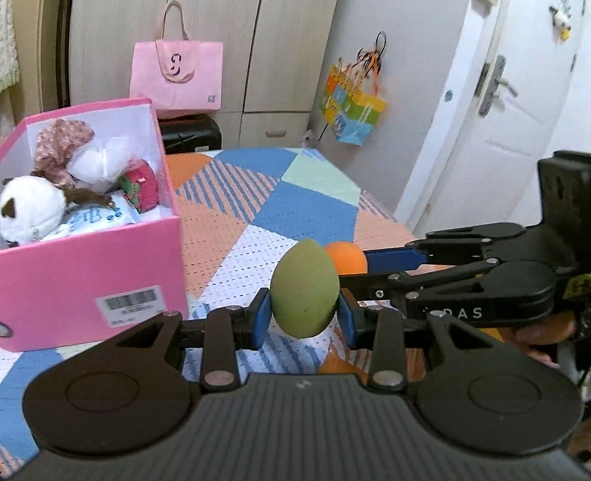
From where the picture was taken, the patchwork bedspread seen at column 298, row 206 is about 15.2 in away.
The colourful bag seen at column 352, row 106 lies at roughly 33.6 in from the camera.
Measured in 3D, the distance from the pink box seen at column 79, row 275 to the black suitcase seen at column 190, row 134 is 32.1 in.
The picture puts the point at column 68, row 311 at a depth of 5.9 in.
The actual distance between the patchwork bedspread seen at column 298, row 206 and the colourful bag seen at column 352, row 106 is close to 25.0 in.
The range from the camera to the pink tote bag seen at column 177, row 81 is 30.4 in.
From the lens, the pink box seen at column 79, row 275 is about 5.4 in away.
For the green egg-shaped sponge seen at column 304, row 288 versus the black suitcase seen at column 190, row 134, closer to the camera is the green egg-shaped sponge.
